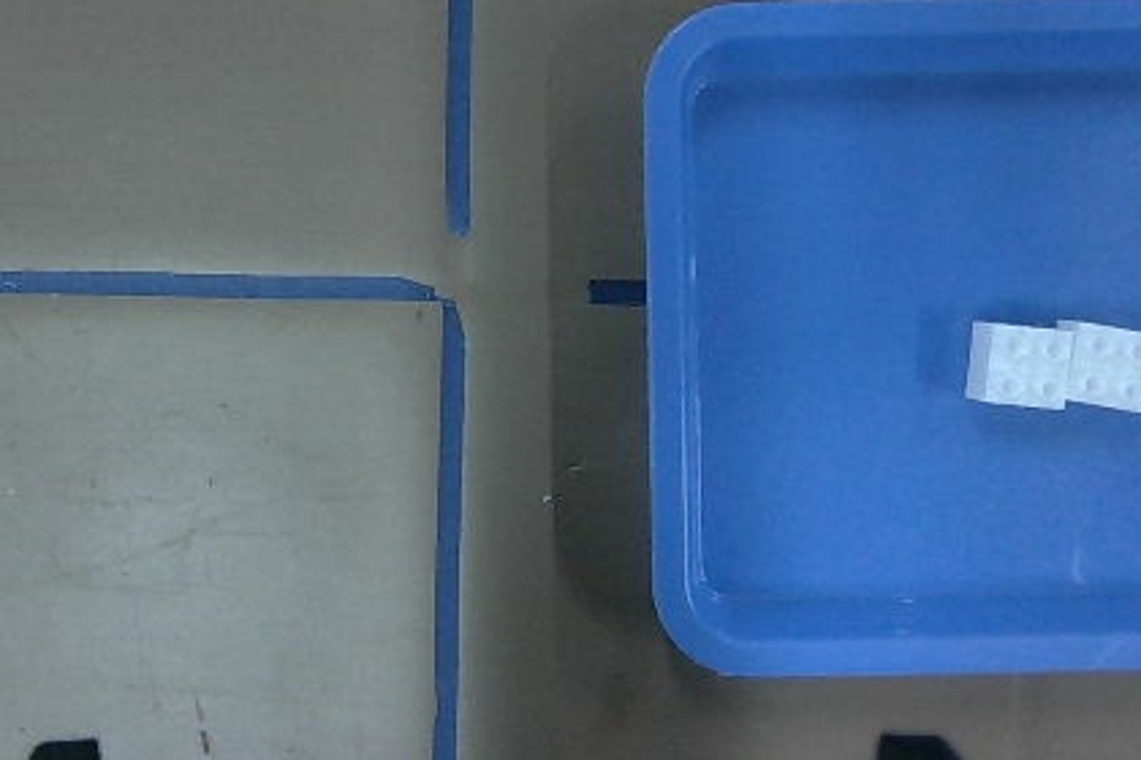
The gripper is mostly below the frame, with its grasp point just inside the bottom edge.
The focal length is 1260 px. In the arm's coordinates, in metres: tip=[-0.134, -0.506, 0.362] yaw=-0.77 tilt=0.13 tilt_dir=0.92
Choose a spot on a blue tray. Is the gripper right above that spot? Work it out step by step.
Blue tray: pixel (889, 172)
Spot straight below the gripper: (449, 446)
Gap right in the image ≈ 0.186 m
Gap up in the image ≈ 0.113 m
Image right, in the arm's axes = (cos(yaw), sin(yaw)) = (cos(-0.77), sin(-0.77)) = (0.718, -0.696)
Image up, in the arm's axes = (-sin(yaw), cos(yaw)) = (0.696, 0.718)
Move = gap right × image right + gap up × image up = 0.186 × (0.718, -0.696) + 0.113 × (0.696, 0.718) = (0.212, -0.048) m
Target = tip + move = (-0.134, -0.506) + (0.212, -0.048) = (0.078, -0.554) m
Distance to move = √(0.212² + (-0.048)²) = 0.217 m
Lined up (within 0.02 m)? 0.217 ≥ 0.02, so no
